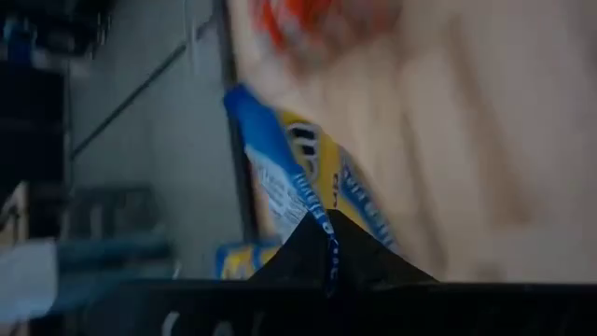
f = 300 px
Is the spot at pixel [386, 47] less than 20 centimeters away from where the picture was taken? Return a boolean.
False
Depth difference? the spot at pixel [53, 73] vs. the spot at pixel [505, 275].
Approx. 344.2 centimeters
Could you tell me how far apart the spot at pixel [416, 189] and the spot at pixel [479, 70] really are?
Approx. 12.4 centimeters
